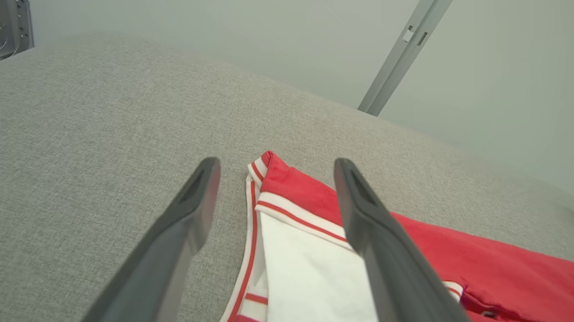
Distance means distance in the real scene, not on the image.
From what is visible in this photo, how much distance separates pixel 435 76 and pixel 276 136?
0.589 m

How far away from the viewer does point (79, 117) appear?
24.1 centimetres

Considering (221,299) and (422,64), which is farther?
(422,64)

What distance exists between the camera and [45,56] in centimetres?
29.6

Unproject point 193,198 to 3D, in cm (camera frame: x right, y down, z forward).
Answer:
(-2.8, 1.1, 8.6)

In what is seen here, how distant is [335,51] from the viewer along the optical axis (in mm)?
710

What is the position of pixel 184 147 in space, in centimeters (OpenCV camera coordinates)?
(-9.4, -1.2, 25.7)

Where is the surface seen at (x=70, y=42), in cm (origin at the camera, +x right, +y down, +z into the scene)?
(-27.9, -15.4, 34.1)

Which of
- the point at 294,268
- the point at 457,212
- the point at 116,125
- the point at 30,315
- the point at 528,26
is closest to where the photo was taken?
the point at 30,315

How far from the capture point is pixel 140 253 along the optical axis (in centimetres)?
6.8

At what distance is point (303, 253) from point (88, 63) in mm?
321

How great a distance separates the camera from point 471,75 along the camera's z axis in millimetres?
720

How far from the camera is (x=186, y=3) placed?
2.108 ft

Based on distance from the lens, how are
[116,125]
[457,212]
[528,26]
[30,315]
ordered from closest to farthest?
[30,315] < [116,125] < [457,212] < [528,26]

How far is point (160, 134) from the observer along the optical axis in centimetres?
26.0

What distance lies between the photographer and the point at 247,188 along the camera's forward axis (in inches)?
9.70

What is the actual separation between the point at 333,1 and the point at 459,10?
0.276m

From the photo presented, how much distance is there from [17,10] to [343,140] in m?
0.900

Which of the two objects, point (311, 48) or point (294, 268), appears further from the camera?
point (311, 48)

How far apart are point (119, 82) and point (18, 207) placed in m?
0.177

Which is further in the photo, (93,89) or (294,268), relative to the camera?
(93,89)

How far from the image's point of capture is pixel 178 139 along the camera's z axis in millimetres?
262

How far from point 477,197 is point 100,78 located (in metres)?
0.485
